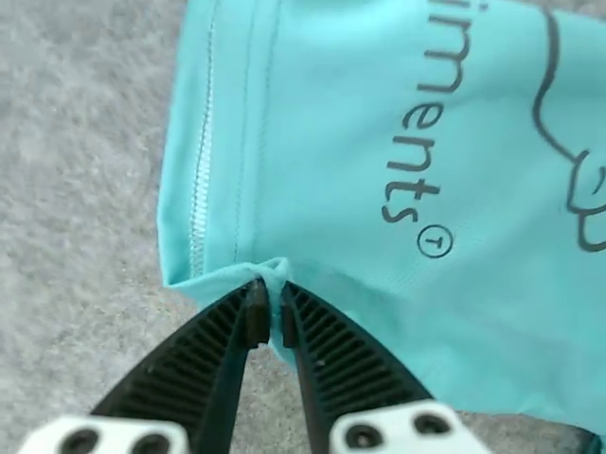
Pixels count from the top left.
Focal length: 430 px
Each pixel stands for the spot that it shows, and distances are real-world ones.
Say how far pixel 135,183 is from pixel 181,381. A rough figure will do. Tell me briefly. Approximately 8 centimetres.
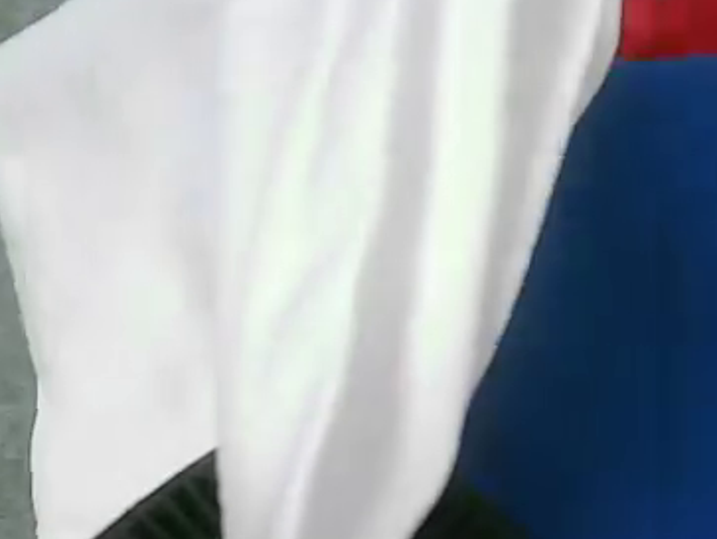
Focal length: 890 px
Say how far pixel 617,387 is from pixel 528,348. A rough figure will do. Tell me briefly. Approximately 2 centimetres.
